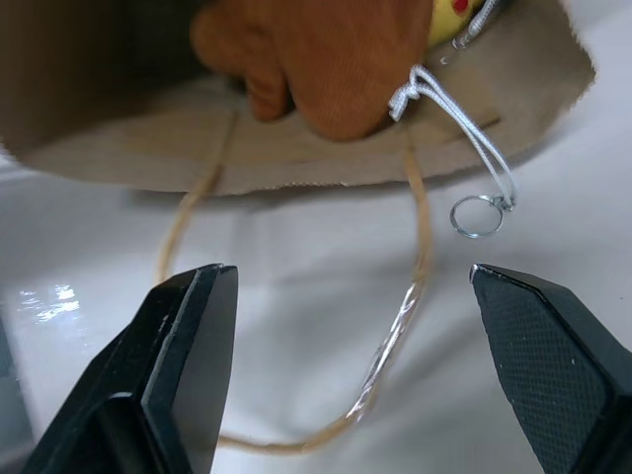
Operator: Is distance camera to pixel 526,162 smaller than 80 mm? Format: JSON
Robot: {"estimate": false}
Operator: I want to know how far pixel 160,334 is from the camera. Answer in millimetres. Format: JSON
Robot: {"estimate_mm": 65}
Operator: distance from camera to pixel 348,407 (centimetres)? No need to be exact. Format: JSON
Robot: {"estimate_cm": 12}
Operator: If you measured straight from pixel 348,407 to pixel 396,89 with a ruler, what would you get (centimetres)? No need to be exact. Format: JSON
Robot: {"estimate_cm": 11}
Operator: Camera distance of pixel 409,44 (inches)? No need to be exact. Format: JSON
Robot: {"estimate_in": 5}
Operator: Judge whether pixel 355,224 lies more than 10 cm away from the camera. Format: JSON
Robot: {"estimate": true}
